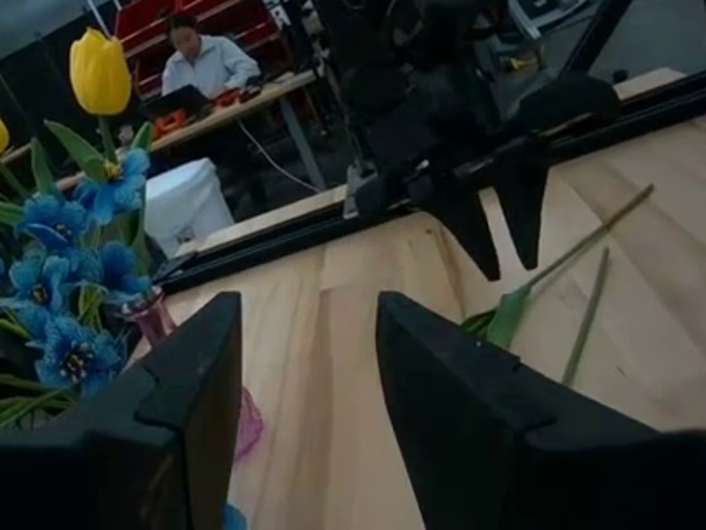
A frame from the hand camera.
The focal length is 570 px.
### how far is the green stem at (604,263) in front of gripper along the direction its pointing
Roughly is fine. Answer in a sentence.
The remaining forward travel before the fingers are even with the green stem at (604,263) is 13 inches.

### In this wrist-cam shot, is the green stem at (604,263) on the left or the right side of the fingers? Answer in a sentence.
To line up with the green stem at (604,263), the gripper must shift right.

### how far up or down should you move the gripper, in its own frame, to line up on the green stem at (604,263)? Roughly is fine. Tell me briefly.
It's 5 inches down.

